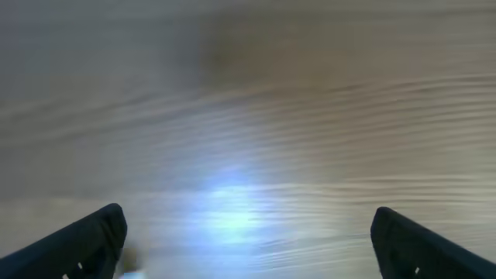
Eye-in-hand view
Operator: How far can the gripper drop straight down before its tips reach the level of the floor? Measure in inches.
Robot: about 8.8 inches
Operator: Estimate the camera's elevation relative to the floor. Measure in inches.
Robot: about 12.6 inches
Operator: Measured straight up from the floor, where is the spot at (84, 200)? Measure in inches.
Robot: about 0.0 inches
